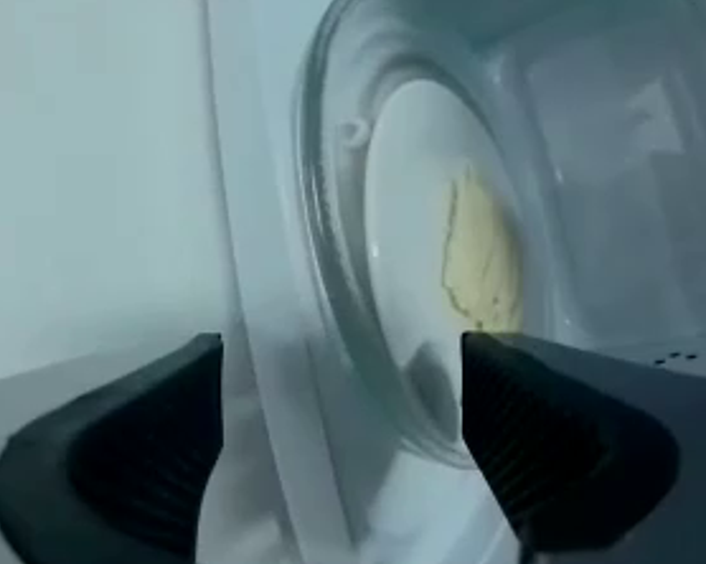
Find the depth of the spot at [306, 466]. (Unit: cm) I'd say 11.8 cm.
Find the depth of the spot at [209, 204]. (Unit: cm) I'd say 13.6 cm.
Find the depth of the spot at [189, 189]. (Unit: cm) I'd say 13.0 cm.
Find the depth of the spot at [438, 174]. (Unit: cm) I'd say 15.1 cm.
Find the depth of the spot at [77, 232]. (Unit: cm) I'd say 10.3 cm.
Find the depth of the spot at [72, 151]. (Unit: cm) I'd say 10.0 cm.
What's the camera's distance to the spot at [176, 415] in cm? Somewhere near 7.6 cm.
